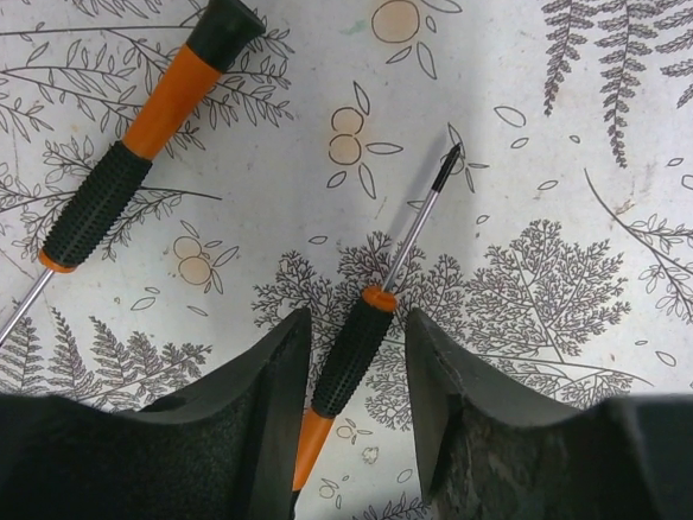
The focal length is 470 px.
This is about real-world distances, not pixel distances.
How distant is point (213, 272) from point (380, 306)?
0.054 m

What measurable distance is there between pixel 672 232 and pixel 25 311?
0.205 meters

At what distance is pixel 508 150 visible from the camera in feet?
0.439

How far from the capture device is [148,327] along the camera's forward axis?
0.156 m

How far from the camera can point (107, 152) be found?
0.130m

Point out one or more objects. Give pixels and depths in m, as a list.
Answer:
- loose screwdriver (345, 368): 0.148 m
- table (568, 89): 0.128 m

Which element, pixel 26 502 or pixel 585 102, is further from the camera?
pixel 585 102

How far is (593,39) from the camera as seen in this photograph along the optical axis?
0.124 metres

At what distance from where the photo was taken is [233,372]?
0.093 metres

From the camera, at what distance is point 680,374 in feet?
0.508

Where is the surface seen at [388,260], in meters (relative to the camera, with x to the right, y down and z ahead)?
(0.013, 0.000, 0.146)

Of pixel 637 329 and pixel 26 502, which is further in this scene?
pixel 637 329

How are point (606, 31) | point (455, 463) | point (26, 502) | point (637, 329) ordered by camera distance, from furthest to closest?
1. point (637, 329)
2. point (606, 31)
3. point (455, 463)
4. point (26, 502)

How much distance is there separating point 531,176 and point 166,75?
105 millimetres

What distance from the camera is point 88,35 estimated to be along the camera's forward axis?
0.422 feet

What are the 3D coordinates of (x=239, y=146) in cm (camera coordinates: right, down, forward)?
(-3.1, -3.3, 13.7)

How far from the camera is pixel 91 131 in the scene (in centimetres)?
13.7

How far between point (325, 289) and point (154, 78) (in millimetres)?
79
